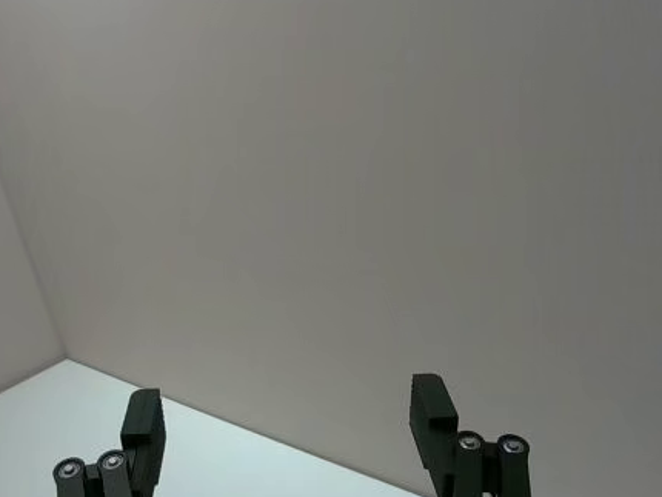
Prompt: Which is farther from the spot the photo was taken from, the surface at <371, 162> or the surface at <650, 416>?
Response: The surface at <371, 162> is the farther one.

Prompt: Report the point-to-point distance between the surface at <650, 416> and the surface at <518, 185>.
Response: Looks like 140 millimetres.

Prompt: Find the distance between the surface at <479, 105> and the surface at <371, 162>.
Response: Around 87 millimetres.

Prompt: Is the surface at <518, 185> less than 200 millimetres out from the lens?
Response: No

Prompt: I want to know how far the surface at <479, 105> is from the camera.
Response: About 337 millimetres from the camera.

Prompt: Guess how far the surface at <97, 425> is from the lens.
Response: The camera is 649 millimetres from the surface at <97, 425>.

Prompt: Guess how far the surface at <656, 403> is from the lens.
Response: Maybe 336 millimetres.

